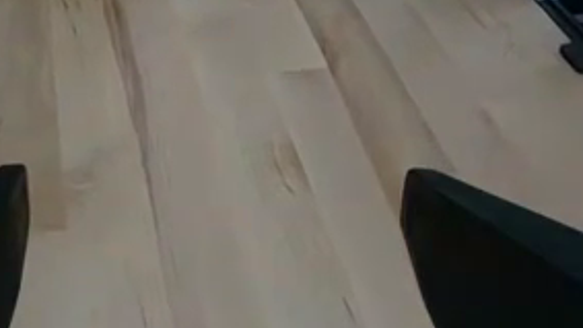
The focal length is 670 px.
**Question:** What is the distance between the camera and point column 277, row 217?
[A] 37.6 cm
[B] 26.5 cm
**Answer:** [A]

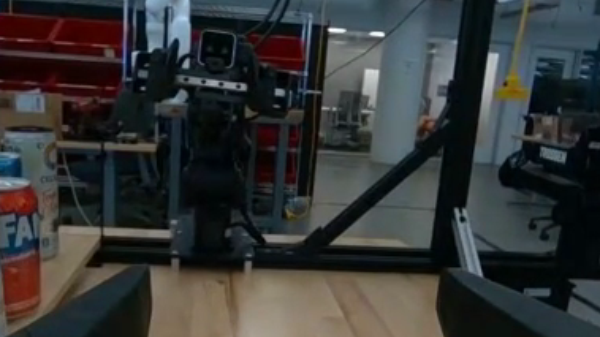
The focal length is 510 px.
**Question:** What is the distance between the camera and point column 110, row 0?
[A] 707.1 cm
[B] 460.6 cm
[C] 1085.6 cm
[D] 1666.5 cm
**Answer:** [B]

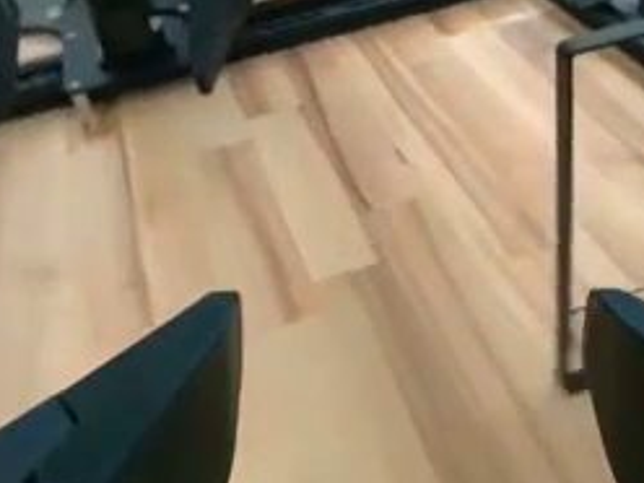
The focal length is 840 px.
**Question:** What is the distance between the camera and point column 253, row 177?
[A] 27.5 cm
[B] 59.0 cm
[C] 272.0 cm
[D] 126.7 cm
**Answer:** [B]

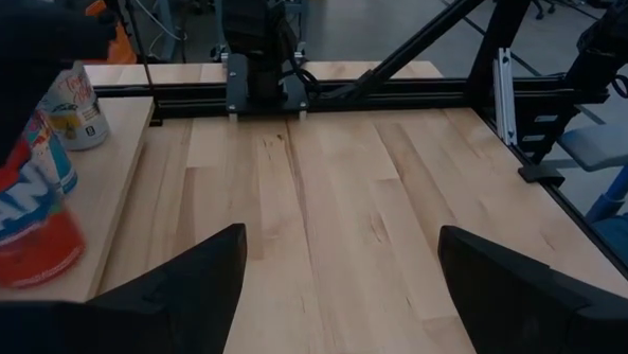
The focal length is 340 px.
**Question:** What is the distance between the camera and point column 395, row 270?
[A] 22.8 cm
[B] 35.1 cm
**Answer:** [B]

